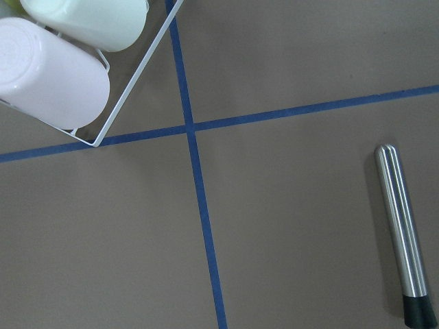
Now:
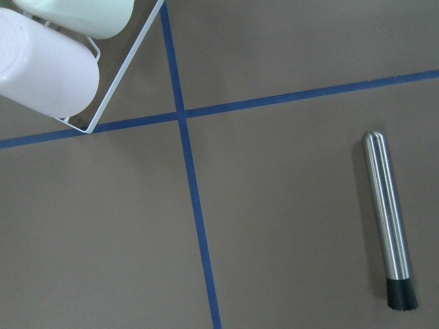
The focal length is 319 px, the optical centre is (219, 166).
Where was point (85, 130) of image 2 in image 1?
[92, 143]
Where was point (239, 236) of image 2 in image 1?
[250, 252]
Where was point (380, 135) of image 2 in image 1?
[392, 148]
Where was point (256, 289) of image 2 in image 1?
[268, 308]
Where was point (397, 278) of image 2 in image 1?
[414, 295]
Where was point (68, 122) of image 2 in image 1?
[76, 134]
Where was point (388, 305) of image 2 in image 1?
[405, 324]
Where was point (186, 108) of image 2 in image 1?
[195, 121]
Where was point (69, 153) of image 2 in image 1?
[76, 167]
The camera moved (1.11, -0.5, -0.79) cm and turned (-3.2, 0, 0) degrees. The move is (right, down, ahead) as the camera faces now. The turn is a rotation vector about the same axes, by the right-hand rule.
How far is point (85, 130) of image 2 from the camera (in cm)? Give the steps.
In image 1: (92, 143)
Lens distortion: small
Without the rotation = (92, 143) rotated by (3.2, 0, 0) degrees = (91, 125)
Disparity in x = 91 - 85 = 6 px, too small to triangulate
Depth by eye ~ 37.5 cm
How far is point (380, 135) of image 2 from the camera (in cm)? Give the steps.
In image 1: (392, 148)
Lens distortion: small
Without the rotation = (392, 148) rotated by (3.2, 0, 0) degrees = (393, 130)
Disparity in x = 393 - 380 = 13 px
Pixels from centre = 393 - 219 = 174 px
Depth = (focal length * move right - pixels from centre * move ahead) / disparity = (319 * 1.11 - 174 * (-0.79)) / 13 = (354.09 - (-137.46)) / 13 = 491.55 / 13 = 37.8 cm
